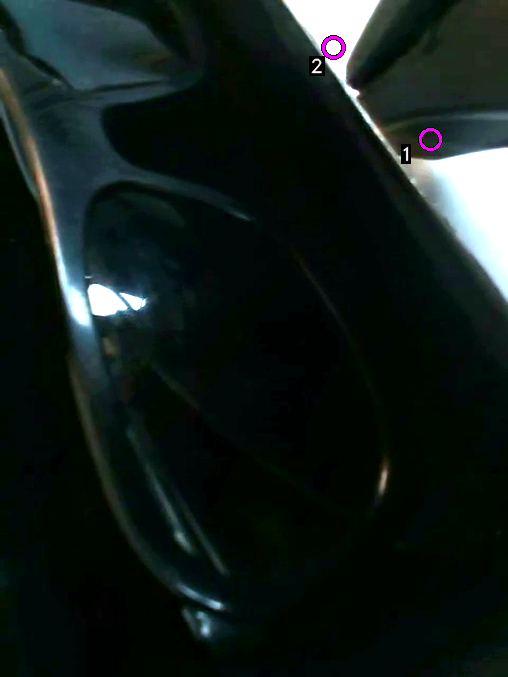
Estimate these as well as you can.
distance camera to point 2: 15 cm
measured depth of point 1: 11 cm
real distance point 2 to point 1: 5 cm
